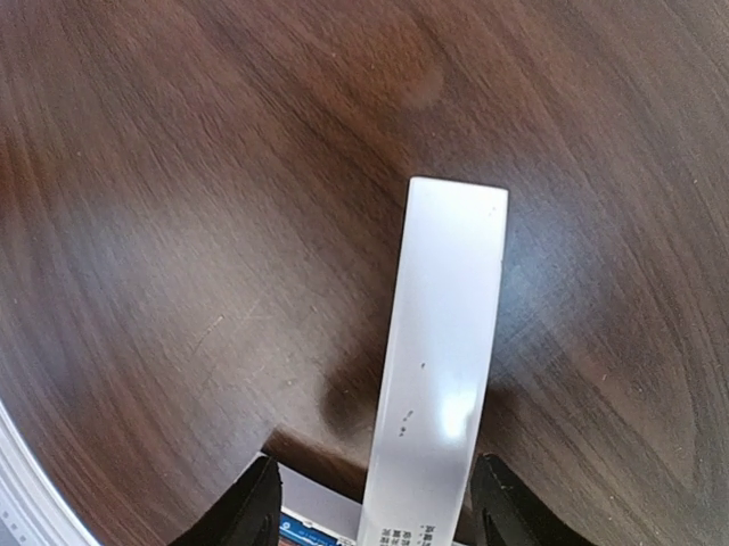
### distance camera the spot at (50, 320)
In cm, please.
13.4cm.

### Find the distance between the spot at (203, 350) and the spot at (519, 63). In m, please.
0.142m.

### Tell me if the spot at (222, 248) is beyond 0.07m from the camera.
Yes.

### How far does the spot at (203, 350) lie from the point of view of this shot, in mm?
123mm.

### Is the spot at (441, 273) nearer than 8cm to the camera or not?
No.

